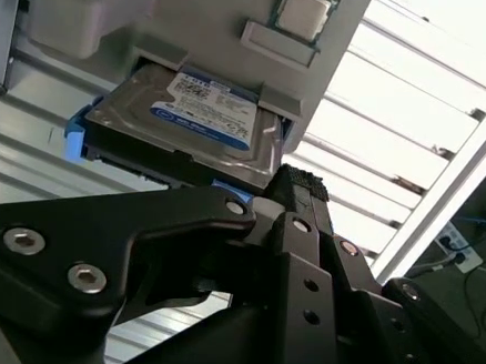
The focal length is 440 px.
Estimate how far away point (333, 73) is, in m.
0.339
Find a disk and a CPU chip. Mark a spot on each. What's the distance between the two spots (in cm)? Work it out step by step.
Disk: pixel (192, 121), depth ≈ 25.1 cm
CPU chip: pixel (305, 7), depth ≈ 30.3 cm
Gap across the image ≈ 11.4 cm
Depth gap = 30.3 − 25.1 = 5.2 cm
Total distance = √(gap across the image² + depth gap²) = √(11.4² + 5.2²) = 12.5 cm
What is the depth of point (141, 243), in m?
0.089
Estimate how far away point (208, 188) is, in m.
0.115
